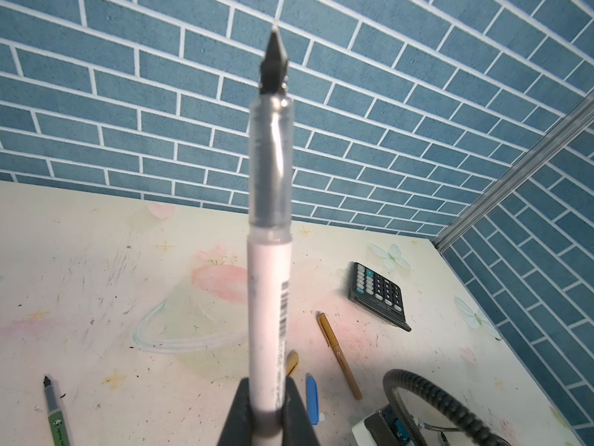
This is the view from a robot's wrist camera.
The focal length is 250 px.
> Please identify which of the surface at column 499, row 73 and the surface at column 255, row 244 is nearest the camera.
surface at column 255, row 244
> Of the surface at column 309, row 25 and the surface at column 62, row 404, which sits deeper in the scene?
surface at column 309, row 25
> Tell me the distance from the viewpoint to the surface at column 63, row 57. Use cm. Digits only.
33.5
> Say the depth of the surface at column 333, row 103. Use cm. Digits only.
49.1
> Guess how far the surface at column 215, row 16 is from the lens. Use cm. Digits only.
36.2
> Find the real distance, not the image one, between the surface at column 63, row 57 and the surface at column 255, row 244. Use cm. Digits only.
48.1
